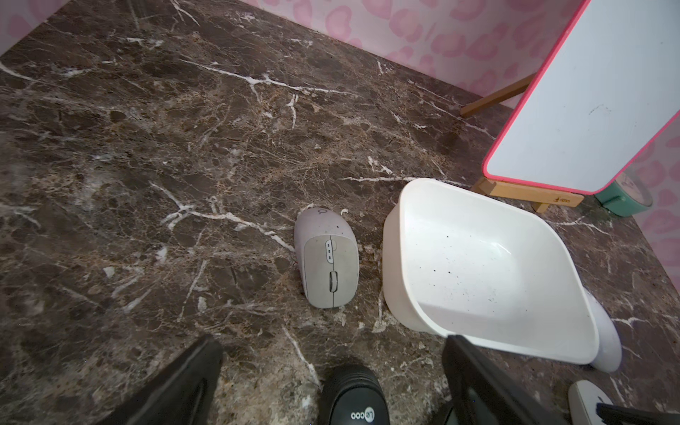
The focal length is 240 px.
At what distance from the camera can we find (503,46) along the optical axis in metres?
0.512

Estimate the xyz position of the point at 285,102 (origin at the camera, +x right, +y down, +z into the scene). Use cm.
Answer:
(-7.1, -15.6, 36.5)

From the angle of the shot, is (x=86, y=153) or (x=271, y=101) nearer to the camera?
(x=86, y=153)

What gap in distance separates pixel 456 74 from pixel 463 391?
2.107 feet

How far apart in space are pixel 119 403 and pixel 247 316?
0.329ft

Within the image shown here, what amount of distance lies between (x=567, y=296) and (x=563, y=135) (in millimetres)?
194

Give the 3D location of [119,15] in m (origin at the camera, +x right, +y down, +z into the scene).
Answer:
(-0.308, -0.267, 0.344)

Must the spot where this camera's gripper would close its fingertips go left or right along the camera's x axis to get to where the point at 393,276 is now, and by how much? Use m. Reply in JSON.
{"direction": "right", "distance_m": 0.062}

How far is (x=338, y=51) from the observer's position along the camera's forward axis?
471mm

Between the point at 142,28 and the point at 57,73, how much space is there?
0.130 meters

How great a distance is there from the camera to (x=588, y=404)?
0.273 meters

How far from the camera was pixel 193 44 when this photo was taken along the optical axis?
36.2cm

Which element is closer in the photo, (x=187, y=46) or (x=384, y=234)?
(x=384, y=234)

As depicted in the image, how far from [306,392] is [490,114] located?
2.037 feet

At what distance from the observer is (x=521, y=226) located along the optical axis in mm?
318

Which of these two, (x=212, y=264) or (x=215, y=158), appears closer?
(x=212, y=264)

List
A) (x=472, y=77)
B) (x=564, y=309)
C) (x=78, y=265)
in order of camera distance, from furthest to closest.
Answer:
(x=472, y=77) → (x=564, y=309) → (x=78, y=265)

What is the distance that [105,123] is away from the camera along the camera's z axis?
26.6 cm

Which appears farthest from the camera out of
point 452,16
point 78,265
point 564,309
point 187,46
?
point 452,16

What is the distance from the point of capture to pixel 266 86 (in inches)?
14.49

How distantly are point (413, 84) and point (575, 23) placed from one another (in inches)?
10.74

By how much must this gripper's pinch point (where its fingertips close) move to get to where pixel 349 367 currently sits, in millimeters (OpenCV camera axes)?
(16, 83, 122)

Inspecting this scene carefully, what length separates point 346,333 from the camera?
24.4cm

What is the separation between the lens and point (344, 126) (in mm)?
381

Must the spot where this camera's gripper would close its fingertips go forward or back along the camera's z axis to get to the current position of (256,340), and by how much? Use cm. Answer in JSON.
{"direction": "forward", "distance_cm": 12.3}

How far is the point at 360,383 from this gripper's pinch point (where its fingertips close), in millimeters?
141

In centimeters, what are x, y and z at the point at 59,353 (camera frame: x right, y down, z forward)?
(-20.4, 10.0, 17.7)
